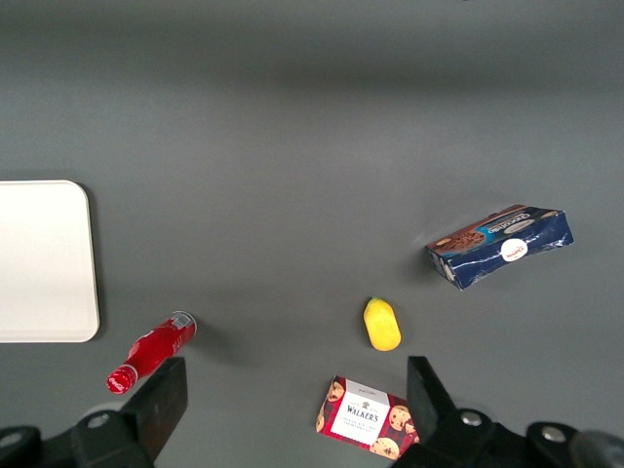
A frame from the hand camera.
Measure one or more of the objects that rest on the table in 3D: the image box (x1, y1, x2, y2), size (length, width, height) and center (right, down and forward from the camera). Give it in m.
- blue cookie box: [426, 212, 573, 290]; [0.165, 0.054, 0.114]; [0.253, 0.015, 0.532] m

